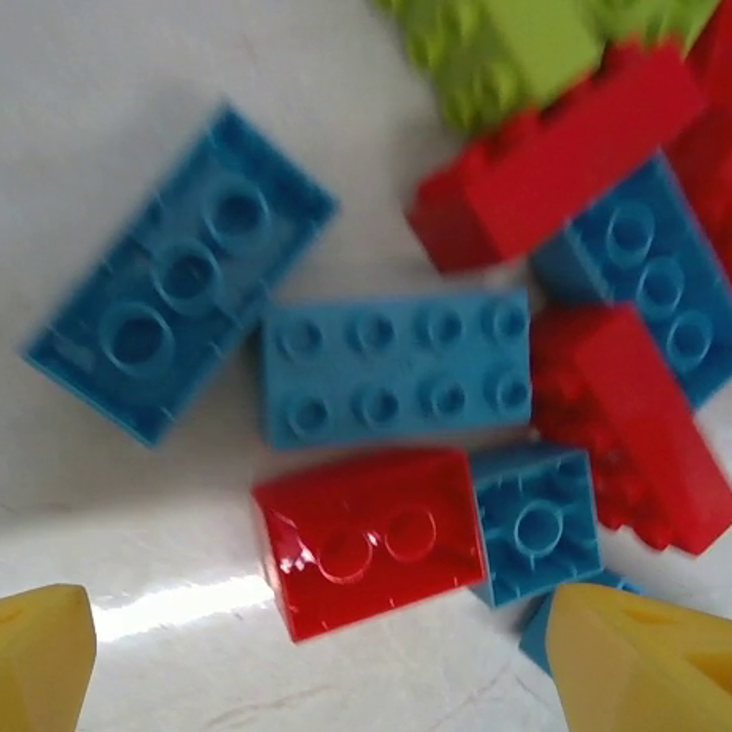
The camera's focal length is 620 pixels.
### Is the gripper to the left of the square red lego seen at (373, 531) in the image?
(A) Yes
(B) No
(A) Yes

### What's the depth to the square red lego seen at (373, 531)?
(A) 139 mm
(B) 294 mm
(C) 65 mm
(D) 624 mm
(A) 139 mm

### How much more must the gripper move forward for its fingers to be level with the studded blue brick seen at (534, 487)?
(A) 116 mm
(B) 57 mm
(B) 57 mm

